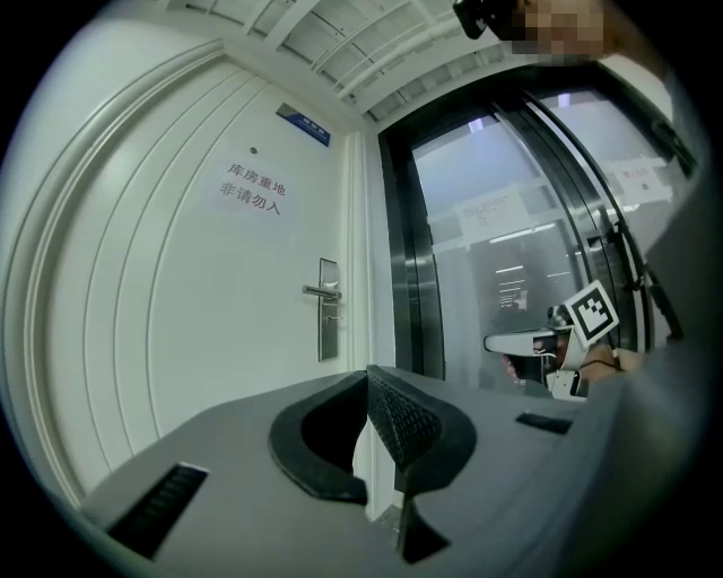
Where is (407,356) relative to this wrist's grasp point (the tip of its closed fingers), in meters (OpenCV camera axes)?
(0.187, 0.258, 0.610)

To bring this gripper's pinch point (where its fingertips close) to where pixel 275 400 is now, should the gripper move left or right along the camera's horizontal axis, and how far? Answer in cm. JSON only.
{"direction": "left", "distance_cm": 5.0}

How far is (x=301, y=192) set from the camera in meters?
0.545

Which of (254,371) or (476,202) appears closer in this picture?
(254,371)

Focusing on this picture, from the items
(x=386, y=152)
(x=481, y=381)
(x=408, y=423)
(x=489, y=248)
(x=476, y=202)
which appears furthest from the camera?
(x=386, y=152)

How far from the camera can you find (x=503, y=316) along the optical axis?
598 millimetres

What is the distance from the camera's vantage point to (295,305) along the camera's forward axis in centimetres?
47.1

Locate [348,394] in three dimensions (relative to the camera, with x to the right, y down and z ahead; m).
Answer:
(-0.008, 0.058, 0.083)

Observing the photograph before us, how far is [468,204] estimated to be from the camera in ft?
2.464

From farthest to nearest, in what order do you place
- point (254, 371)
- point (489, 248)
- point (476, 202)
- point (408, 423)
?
point (476, 202) → point (489, 248) → point (254, 371) → point (408, 423)

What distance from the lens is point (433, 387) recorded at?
3.08 inches

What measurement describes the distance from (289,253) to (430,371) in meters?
0.789

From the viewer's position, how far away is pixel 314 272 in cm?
54.1

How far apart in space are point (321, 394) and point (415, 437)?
50mm

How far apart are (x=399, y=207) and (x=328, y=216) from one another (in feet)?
1.569

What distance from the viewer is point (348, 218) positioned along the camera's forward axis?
669 millimetres

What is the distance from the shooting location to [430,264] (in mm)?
843

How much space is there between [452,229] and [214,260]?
97.1 centimetres

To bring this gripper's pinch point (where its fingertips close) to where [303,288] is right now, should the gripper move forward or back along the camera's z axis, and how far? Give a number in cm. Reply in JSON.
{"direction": "forward", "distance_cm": 32.4}

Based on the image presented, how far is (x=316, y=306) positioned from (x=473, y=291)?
0.673 m

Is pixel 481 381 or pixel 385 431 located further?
pixel 481 381

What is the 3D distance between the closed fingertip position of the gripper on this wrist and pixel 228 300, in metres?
0.399

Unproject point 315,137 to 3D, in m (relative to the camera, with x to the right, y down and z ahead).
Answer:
(-0.227, -0.711, 0.634)

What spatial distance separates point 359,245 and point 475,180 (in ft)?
2.446

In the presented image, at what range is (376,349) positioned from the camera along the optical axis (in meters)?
0.647

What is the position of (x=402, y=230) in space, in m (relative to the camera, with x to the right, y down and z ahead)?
(0.209, -0.303, 0.877)

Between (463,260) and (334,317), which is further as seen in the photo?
(463,260)
